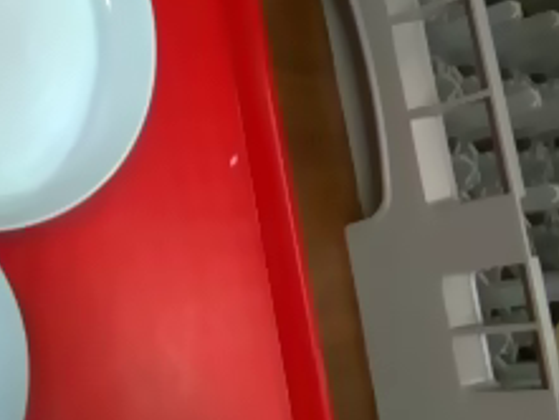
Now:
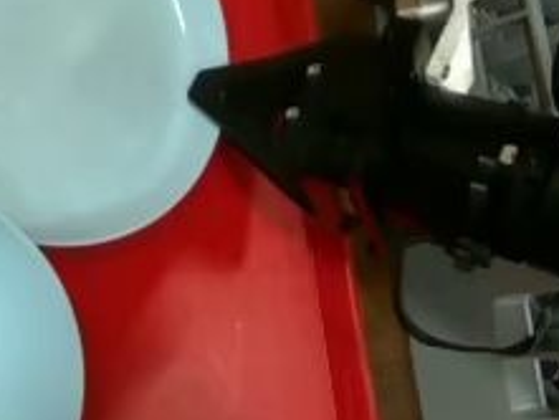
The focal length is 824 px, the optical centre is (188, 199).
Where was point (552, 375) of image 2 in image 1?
[499, 349]
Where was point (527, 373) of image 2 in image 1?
[474, 348]
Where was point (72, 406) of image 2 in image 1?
[17, 394]
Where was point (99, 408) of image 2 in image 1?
[48, 397]
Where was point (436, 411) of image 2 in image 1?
[387, 388]
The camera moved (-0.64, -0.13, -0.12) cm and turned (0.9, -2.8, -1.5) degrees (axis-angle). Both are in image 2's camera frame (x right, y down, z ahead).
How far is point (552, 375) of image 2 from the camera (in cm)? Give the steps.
Same point in image 1: (499, 349)
Lens distortion: small
Corrected for the turn = (499, 349) rotated by (-0.9, 2.8, 1.5) degrees = (543, 374)
Shift in x = 543 − 552 = -9 px, too small to triangulate
Estimated depth ≈ 40.1 cm
